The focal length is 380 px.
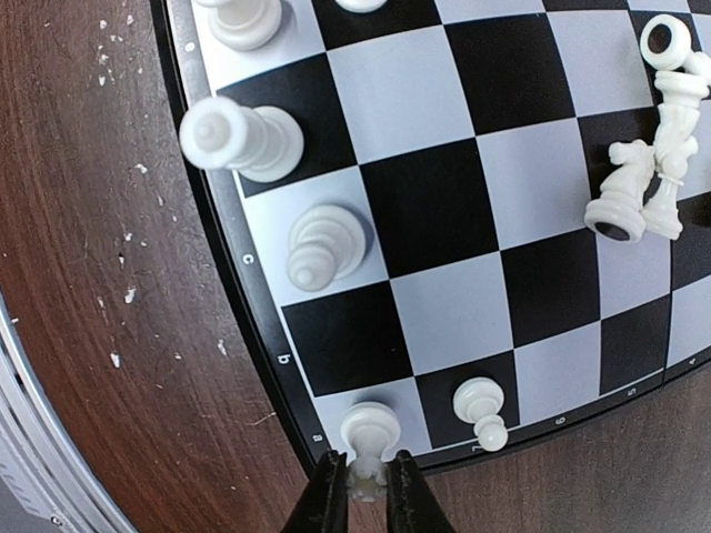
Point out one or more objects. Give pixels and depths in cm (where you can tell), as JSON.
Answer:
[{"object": "bishop", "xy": [321, 247]}, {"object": "pawn", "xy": [483, 411], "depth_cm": 10.2}]

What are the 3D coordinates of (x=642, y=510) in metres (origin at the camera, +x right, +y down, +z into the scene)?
(0.175, 0.153, 0.153)

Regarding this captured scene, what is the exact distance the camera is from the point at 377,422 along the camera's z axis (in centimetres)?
9.9

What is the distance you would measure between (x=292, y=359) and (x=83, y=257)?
0.309ft

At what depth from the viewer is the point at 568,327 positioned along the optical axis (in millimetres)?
104

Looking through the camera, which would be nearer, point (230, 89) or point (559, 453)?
point (230, 89)

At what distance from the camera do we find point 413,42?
0.281ft

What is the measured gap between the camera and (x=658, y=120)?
0.284 ft

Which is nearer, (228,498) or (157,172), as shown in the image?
(157,172)

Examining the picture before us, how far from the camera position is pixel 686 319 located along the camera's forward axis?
0.338 feet

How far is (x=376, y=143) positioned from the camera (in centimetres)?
9.3

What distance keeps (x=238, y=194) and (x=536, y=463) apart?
0.523ft

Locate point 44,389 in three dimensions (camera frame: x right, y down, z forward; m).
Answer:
(-0.163, 0.065, 0.139)

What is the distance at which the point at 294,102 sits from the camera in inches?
3.56

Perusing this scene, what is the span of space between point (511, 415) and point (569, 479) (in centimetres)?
7.8

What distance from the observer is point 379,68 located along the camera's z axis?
8.8 centimetres

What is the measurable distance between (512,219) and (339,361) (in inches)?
2.51

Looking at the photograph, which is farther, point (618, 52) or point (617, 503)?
point (617, 503)
